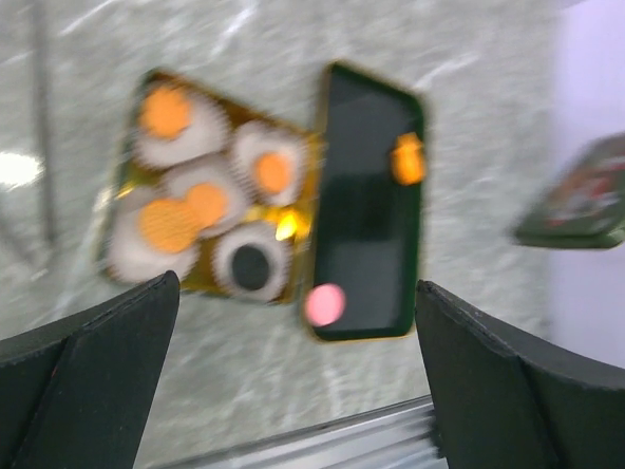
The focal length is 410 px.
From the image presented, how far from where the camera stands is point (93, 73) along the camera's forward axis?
338mm

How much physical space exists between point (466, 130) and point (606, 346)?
1.590ft

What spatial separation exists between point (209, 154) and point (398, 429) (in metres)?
0.425

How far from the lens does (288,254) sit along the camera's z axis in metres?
0.416

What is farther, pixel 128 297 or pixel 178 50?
pixel 178 50

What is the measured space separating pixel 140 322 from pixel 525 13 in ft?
2.813

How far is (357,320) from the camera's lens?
496 mm

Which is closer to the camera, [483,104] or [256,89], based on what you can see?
[256,89]

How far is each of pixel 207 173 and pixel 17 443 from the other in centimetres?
32.1

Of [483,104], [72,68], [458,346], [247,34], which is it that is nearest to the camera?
[458,346]

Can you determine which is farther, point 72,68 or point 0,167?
point 72,68

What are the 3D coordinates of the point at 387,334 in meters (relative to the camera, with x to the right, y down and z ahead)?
(0.094, 0.124, 0.514)

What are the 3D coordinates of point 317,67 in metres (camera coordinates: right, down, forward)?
(0.005, -0.189, 0.468)

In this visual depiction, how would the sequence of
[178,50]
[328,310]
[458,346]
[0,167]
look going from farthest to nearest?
1. [328,310]
2. [178,50]
3. [0,167]
4. [458,346]

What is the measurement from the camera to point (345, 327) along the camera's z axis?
486 mm

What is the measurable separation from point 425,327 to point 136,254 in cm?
28.6

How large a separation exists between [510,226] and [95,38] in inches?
25.50

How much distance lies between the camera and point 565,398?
6.0cm

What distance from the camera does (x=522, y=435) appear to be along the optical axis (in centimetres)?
7.2

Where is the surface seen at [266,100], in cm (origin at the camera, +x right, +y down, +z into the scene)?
(-4.8, -13.9, 43.1)

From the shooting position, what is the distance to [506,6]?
0.695 m

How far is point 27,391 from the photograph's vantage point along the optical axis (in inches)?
2.82

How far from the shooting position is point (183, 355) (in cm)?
38.0
